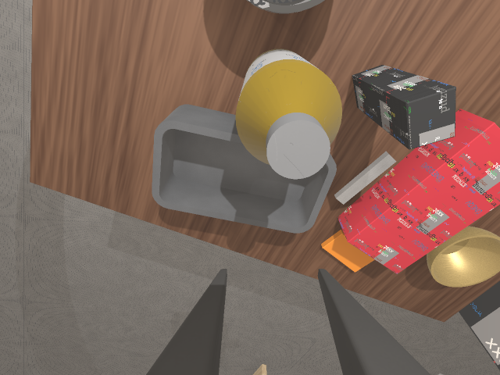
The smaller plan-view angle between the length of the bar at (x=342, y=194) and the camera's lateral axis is 50°.
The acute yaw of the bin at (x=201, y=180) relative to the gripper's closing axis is 12°.
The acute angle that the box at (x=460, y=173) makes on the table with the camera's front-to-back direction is 33°.
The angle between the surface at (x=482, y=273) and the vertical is 9°.
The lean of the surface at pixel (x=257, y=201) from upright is 0°.
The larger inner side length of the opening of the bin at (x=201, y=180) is 15.6 centimetres.
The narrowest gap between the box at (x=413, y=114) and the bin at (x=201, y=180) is 4.6 centimetres.
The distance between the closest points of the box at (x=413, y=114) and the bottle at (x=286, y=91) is 3.9 centimetres.
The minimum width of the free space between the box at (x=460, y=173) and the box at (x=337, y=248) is 1.1 centimetres.
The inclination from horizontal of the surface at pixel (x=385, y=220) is 0°.
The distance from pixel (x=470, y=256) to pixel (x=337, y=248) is 17.5 centimetres.
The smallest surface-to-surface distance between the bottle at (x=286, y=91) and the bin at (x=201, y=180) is 0.5 centimetres.
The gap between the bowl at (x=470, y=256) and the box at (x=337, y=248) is 6.1 centimetres.
